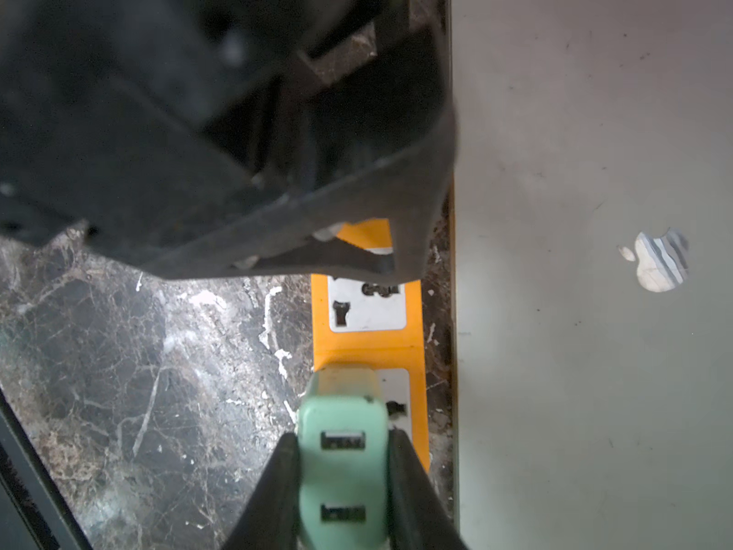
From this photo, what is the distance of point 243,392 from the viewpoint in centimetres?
16.4

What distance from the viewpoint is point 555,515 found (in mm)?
167

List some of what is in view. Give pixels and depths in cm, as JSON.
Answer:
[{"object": "mint-green charger", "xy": [342, 481], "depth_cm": 8.3}]

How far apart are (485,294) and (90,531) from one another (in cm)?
24.3

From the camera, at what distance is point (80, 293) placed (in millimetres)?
155

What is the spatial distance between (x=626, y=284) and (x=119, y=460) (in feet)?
0.926

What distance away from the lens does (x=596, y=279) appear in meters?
0.168

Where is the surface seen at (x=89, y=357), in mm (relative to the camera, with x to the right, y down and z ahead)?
(-151, 42, 156)

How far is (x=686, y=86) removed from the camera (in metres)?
0.172

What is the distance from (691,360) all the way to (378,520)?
189mm

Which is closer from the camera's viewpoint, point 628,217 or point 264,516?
point 264,516

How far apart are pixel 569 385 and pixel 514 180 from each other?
102 mm

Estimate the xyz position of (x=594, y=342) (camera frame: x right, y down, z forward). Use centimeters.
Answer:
(11.6, 3.2, 16.8)

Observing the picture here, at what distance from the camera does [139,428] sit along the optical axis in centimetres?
15.9

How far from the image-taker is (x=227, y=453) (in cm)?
16.3

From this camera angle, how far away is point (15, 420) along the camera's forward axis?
0.152 meters

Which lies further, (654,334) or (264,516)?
(654,334)
